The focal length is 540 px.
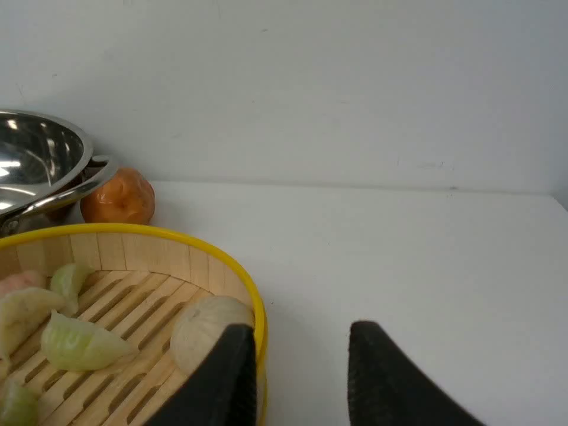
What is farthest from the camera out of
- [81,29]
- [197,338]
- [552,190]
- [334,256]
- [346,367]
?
[552,190]

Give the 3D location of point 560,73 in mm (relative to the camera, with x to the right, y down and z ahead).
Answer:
(269, -136, 528)

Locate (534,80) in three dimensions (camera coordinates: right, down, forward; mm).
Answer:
(247, -130, 533)

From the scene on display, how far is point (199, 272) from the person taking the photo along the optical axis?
0.405 meters

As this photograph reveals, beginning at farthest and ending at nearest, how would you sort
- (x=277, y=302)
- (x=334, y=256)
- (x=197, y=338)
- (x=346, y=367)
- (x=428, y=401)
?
1. (x=334, y=256)
2. (x=277, y=302)
3. (x=346, y=367)
4. (x=197, y=338)
5. (x=428, y=401)

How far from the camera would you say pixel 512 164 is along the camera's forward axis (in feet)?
1.904

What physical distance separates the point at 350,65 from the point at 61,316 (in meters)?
0.354

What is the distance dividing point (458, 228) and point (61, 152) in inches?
15.68

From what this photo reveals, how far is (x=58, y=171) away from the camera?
545mm

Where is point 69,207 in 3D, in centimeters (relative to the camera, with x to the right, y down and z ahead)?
(-17.9, -0.5, 45.0)

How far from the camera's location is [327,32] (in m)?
0.519

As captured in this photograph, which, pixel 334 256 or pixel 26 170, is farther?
pixel 26 170

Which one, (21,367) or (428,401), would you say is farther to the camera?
(21,367)

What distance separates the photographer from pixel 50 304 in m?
0.364

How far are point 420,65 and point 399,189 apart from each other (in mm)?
133

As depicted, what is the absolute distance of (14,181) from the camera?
568mm

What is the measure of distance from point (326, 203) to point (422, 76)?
0.158 m

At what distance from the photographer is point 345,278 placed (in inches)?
17.55

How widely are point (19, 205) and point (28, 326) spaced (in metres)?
0.093

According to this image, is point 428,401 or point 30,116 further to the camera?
point 30,116

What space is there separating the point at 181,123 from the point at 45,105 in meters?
0.142

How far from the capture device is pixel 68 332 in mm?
320

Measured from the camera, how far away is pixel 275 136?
22.65 inches
